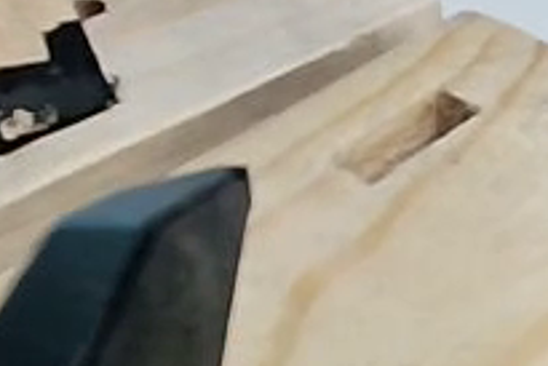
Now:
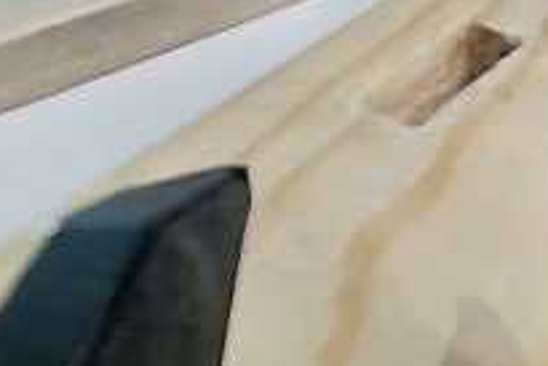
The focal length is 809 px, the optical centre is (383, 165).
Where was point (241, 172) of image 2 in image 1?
on the gripper
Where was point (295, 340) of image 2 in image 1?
[234, 363]
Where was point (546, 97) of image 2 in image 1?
[488, 164]
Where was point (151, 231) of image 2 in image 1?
on the gripper
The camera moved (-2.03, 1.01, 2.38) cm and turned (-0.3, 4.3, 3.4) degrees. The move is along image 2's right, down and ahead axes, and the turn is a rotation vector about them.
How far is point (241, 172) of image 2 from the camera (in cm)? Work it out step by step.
Same point in image 1: it moves with the camera, so can't triangulate
Depth ≈ 10.1 cm
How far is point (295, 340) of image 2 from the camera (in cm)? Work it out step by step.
Same point in image 1: (234, 363)
Lens distortion: small
Without the rotation = (234, 363) rotated by (0.3, -4.3, -3.4) degrees = (183, 372)
Disparity in x = 183 - 295 = -112 px
Pixels from centre = 183 - 383 = -200 px
Depth = (focal length × move right - pixels from centre × move ahead) / disparity = (809 × (-2.03) - (-200) × 2.38) / (-112) = (-1642.27 - (-476)) / (-112) = -1166.27 / (-112) = 10.4 cm
